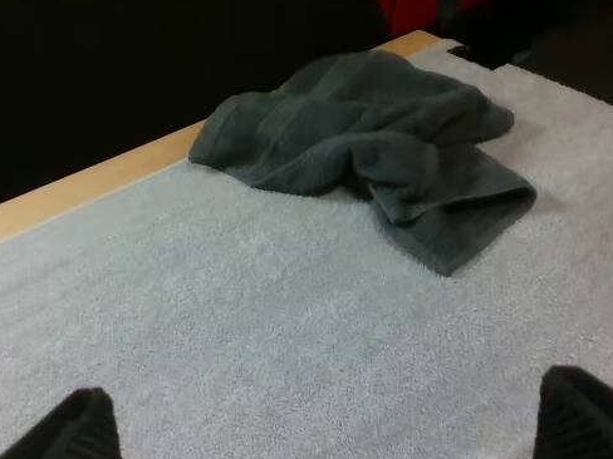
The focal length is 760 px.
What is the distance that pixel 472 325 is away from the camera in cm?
50.0

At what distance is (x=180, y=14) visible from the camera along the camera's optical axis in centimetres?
82.7

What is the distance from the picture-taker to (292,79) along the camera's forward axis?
30.21 inches

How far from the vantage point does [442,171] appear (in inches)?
24.60

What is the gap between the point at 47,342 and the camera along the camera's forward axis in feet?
1.633

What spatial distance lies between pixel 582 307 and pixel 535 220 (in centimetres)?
9.0

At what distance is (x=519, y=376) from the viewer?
46.5 cm

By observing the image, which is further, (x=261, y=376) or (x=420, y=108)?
(x=420, y=108)

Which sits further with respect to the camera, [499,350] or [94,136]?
[94,136]

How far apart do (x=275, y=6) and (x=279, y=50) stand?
0.050 metres

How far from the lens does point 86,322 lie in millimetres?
511

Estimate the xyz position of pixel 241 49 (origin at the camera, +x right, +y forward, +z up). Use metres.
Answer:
(-0.074, 0.871, 0.205)

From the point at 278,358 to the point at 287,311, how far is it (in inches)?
1.63

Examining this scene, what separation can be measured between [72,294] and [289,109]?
0.272 metres

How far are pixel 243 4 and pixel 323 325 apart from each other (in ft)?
1.545

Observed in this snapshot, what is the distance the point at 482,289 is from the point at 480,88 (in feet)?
1.012

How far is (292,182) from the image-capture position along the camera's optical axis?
2.067 feet

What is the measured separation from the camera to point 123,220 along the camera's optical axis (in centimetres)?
60.1

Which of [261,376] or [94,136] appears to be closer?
[261,376]

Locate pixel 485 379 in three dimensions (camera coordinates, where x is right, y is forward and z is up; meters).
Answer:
(0.108, 0.464, -0.091)

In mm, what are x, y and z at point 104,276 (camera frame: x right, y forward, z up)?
(-145, 548, -34)
